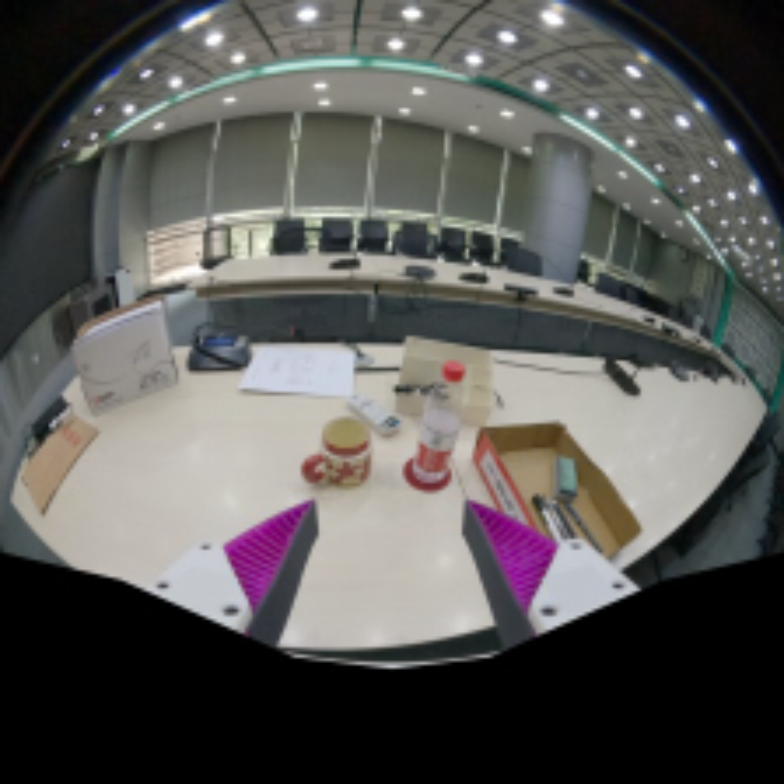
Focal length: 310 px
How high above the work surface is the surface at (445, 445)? About 102 millimeters.
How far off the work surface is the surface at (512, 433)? About 52 millimeters.
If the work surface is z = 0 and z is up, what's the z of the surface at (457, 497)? About 0 millimeters.
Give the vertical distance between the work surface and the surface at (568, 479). About 34 millimeters.
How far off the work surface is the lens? About 430 millimeters.
